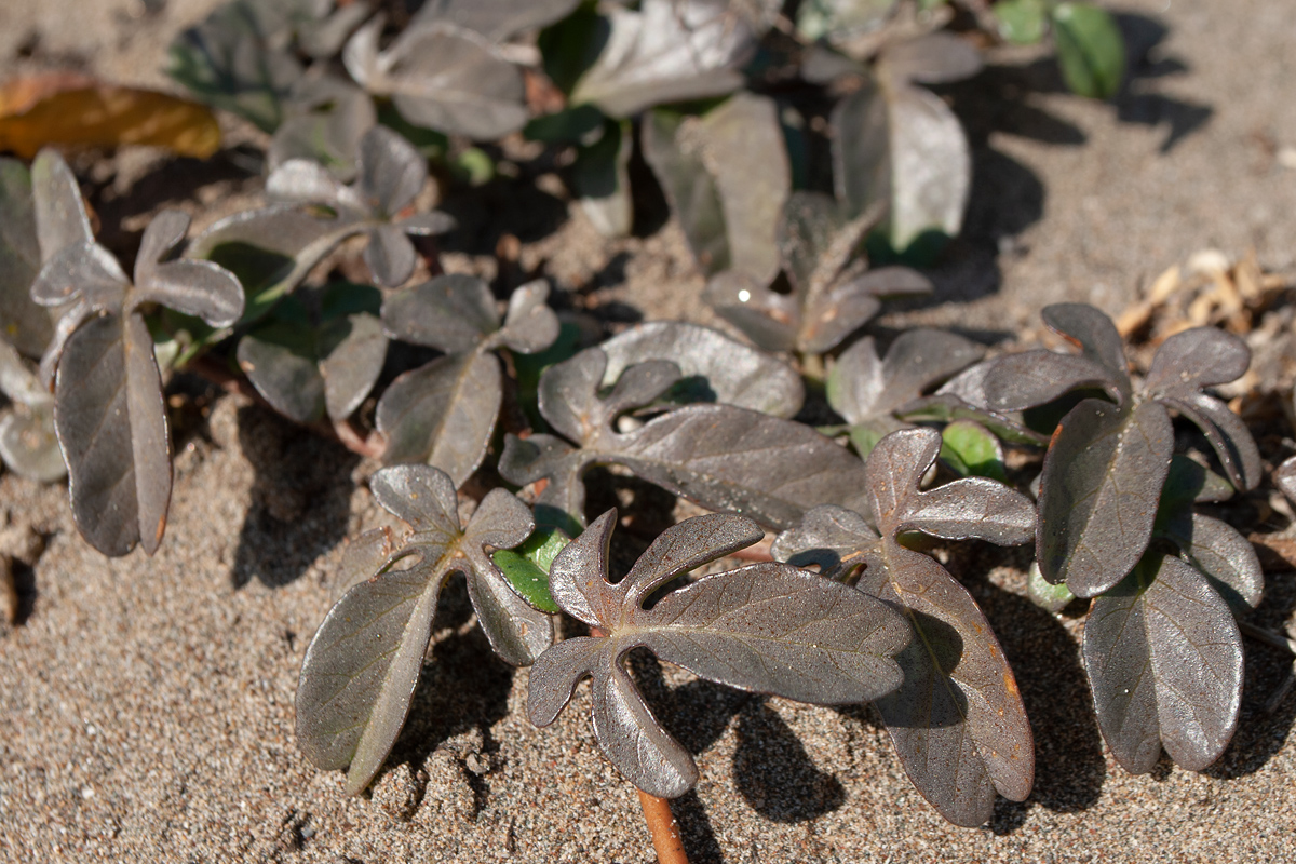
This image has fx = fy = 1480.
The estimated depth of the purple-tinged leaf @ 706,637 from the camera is 7.2 inches.
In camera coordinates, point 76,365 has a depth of 8.4 inches.
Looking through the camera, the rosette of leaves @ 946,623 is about 7.5 inches away.
